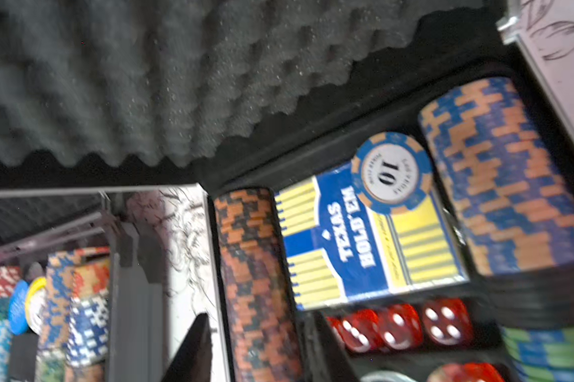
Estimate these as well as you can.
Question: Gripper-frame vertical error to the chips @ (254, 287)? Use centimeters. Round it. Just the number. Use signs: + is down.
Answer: 7

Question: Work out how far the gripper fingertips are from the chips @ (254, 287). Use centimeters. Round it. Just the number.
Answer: 11

